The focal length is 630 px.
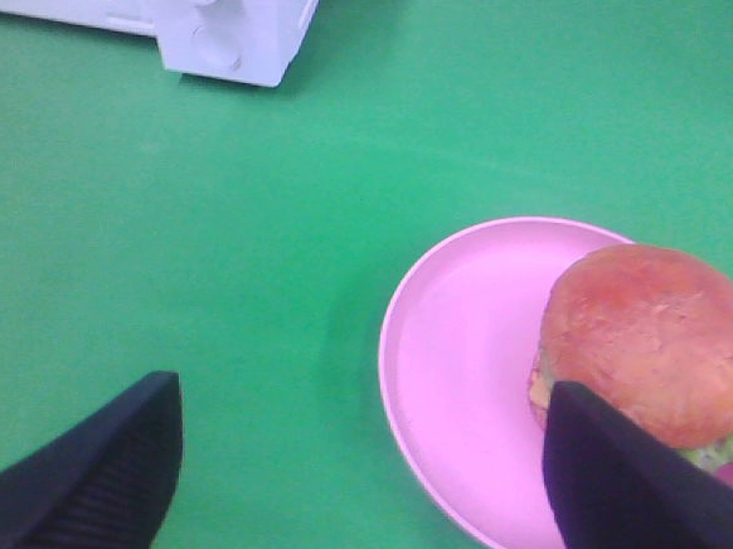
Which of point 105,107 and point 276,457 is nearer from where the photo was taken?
point 276,457

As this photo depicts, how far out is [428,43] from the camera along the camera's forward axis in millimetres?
546

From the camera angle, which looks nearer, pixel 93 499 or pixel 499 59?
pixel 93 499

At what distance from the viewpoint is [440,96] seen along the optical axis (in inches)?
20.09

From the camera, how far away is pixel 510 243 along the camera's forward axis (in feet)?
1.350

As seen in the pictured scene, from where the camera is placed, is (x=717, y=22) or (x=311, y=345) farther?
(x=717, y=22)

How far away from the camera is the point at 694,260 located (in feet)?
1.021

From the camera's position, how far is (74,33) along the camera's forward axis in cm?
53.1

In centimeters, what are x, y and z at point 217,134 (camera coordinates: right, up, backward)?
(-11.3, 10.7, -47.8)

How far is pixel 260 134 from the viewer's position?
18.90 inches

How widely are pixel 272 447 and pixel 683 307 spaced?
0.220m

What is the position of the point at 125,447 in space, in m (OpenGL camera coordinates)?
(-0.034, -0.025, -0.092)

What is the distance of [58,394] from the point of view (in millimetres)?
364

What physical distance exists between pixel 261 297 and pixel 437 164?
0.170m

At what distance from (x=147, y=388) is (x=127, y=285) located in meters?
0.319

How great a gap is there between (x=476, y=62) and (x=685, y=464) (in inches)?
19.47

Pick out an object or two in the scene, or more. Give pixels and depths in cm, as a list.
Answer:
- round pink plate [471, 356]: 37.3 cm
- burger [654, 343]: 28.4 cm

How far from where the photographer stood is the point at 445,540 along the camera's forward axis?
32.7 centimetres
